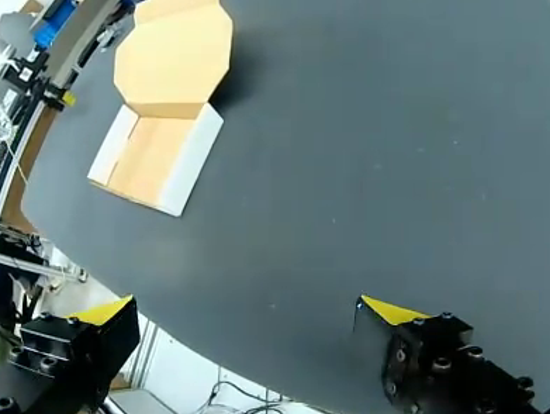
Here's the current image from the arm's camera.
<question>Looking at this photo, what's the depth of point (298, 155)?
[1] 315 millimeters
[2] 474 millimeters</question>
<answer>1</answer>
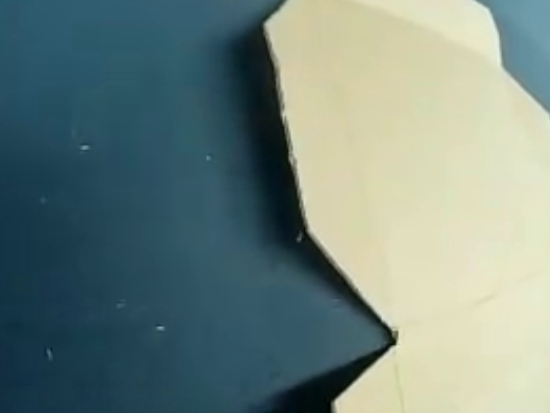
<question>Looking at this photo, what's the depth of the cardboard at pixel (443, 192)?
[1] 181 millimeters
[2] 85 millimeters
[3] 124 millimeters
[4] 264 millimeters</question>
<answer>1</answer>
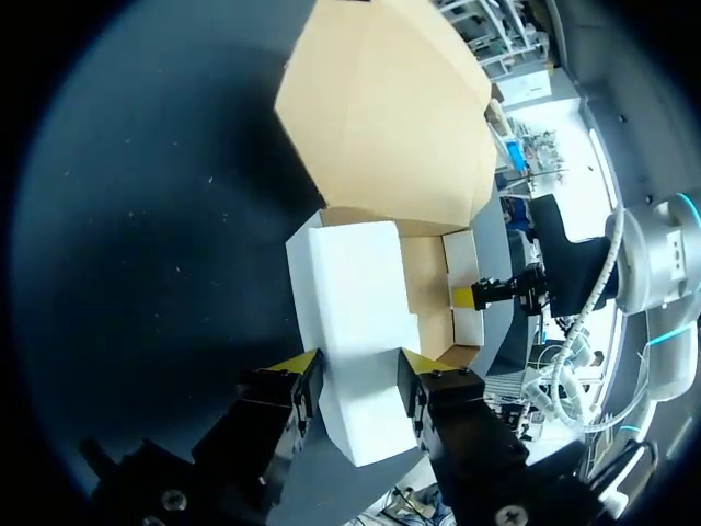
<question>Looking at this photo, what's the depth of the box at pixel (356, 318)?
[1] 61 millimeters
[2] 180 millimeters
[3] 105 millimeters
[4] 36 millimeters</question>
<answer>3</answer>
